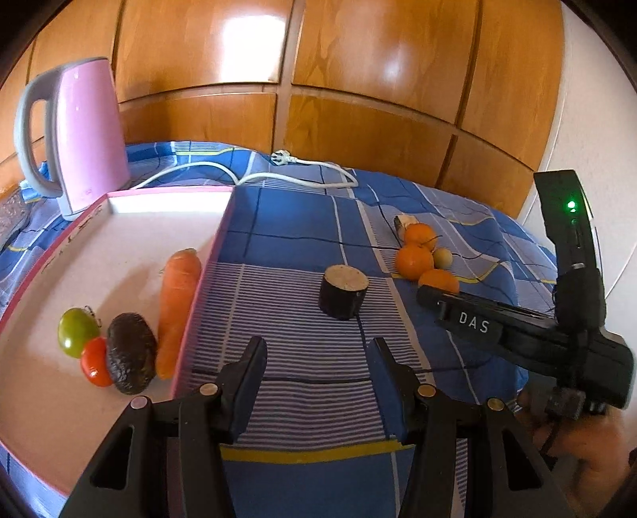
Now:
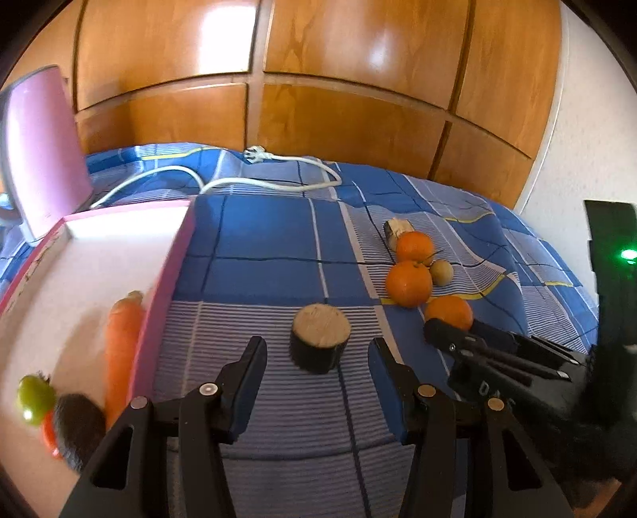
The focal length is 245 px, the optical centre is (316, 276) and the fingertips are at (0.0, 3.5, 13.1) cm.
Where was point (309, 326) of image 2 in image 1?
[336, 277]
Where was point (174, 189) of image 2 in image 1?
[213, 179]
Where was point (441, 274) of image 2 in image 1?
[441, 257]
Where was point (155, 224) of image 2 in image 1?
[200, 204]
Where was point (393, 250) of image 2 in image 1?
[402, 239]
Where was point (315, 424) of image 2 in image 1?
[340, 356]
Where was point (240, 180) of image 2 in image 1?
[273, 175]
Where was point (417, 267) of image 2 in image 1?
[421, 247]
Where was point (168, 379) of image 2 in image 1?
[215, 318]
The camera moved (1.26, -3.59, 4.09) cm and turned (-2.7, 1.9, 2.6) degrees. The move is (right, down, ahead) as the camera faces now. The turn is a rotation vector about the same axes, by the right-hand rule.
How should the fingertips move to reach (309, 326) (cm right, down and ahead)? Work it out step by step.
In image 1: (336, 277)
Lens distortion: small
With the camera's turn undone = (336, 277) rotated by (2.7, -1.9, -2.6) degrees = (328, 265)
Shift in y = 265 − 326 = -61 px
Pixels from centre = 265 − 276 = -11 px
Depth = (focal length × move down − pixels from centre × move ahead) ÷ shift = (245 × (-3.59) − (-11) × 4.09) ÷ (-61) = (-879.55 − (-44.99)) ÷ (-61) = -834.56 ÷ (-61) = 13.7 cm
Right of the camera = (x − centre x) × depth ÷ focal length = (309 − 316) × 13.7 ÷ 245 = -0.4 cm
Down from the camera = (y − centre y) × depth ÷ focal length = (326 − 276) × 13.7 ÷ 245 = 2.8 cm
Offset = (right, down, depth) − fingertips = (-0.4, 2.8, 13.7) − (0.0, 3.5, 13.1) = (-0.4, -0.7, 0.6) cm
Between the fingers? maybe
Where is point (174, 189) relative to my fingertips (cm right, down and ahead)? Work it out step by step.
In image 1: (213, 179)
Lens distortion: too large to triangulate
Depth by eye ≈ 26.3 cm
Right of the camera ≈ -18.2 cm
Down from the camera ≈ -11.2 cm
Offset = (right, down, depth) − fingertips = (-18.2, -11.2, 26.3) − (0.0, 3.5, 13.1) = (-18.2, -14.7, 13.2) cm
Between the fingers? no
